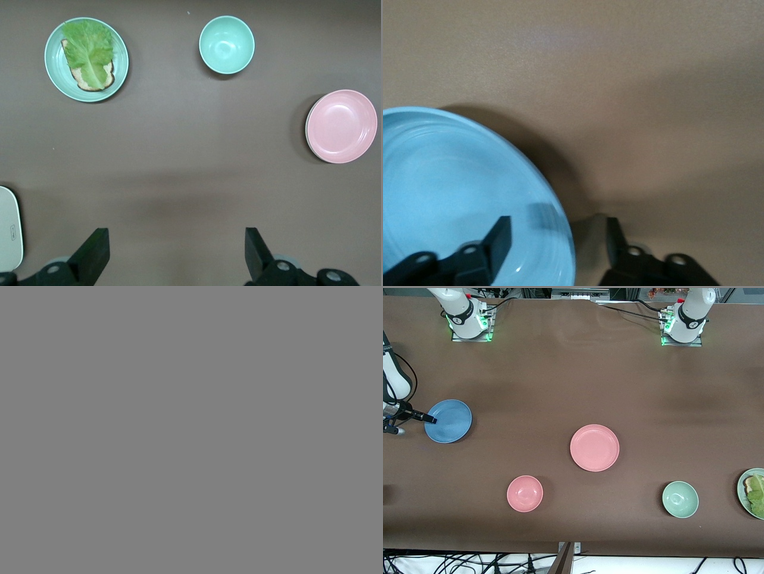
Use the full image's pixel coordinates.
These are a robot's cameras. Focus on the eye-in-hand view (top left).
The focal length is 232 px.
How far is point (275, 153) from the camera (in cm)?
63.9
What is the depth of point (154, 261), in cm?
64.9
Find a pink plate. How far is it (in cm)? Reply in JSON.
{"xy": [341, 126], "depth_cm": 63.3}
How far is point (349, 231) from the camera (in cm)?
67.7
